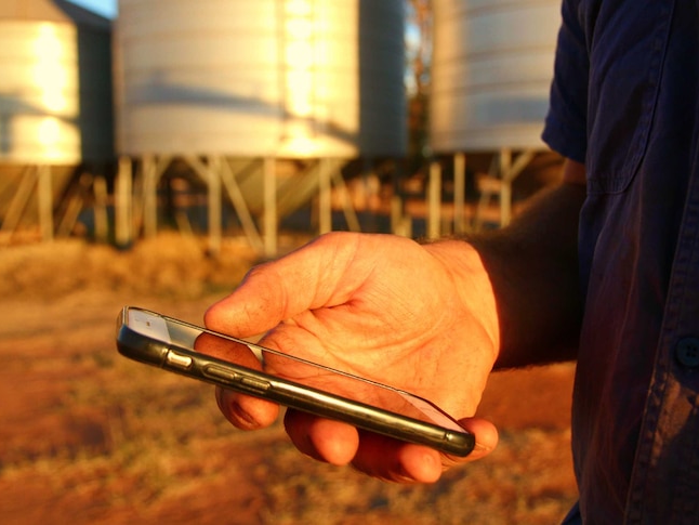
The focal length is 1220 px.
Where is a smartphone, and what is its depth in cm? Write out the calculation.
Pixel: (289, 381)
Edge pixels: (120, 326), (471, 440)
Size in pixels = sqrt((471 - 120)^2 + (440 - 326)^2) = 369 px
Physical size: about 13.5 cm
Depth = focal length * physical size / size in pixels = 1220 * 13.5 / 369 = 44.6 cm
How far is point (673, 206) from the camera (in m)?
0.43
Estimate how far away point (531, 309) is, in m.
0.55
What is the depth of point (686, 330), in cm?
41.4
